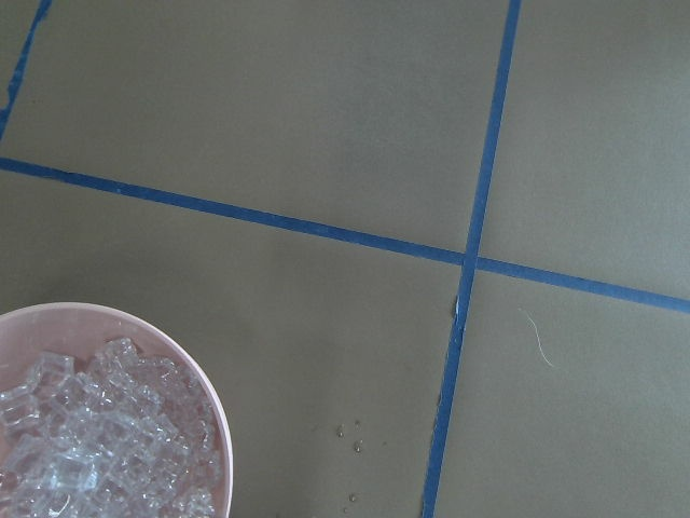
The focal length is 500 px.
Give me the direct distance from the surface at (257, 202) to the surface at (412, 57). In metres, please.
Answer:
approx. 0.183 m
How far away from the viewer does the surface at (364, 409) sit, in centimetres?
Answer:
approx. 37.8 cm
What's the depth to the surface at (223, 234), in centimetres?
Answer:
approx. 40.0 cm
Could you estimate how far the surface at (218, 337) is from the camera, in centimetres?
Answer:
approx. 38.6 cm
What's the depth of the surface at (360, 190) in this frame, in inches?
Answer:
approx. 16.1 in
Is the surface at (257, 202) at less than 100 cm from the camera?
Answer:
yes
